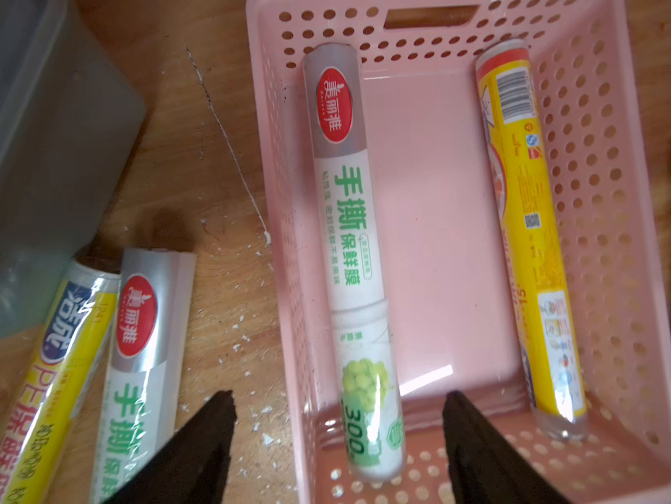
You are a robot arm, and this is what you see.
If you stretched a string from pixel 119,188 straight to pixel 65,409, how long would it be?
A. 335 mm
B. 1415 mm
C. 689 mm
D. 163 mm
D.
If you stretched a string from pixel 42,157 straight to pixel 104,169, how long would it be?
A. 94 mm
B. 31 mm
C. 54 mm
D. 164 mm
C.
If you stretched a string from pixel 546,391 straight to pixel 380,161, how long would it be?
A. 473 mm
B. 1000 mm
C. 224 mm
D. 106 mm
C.
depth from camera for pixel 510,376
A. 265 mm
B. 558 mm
A.
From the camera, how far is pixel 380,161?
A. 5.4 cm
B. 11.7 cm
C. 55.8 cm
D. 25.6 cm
D.
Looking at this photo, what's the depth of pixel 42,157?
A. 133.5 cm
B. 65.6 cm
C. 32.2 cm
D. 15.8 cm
D.
